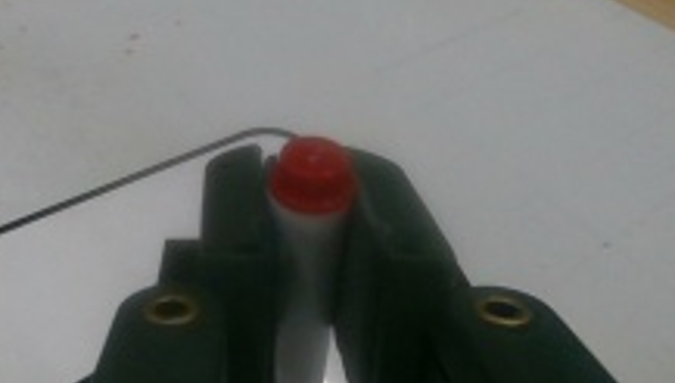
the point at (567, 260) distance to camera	9.6 in
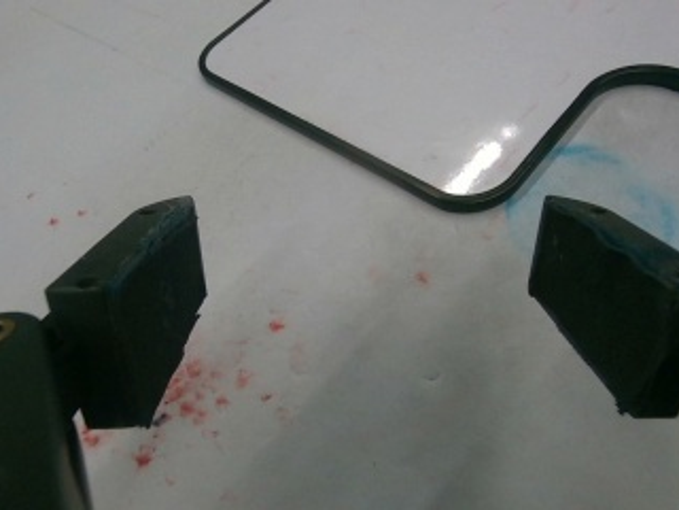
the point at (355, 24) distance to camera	8.0 in
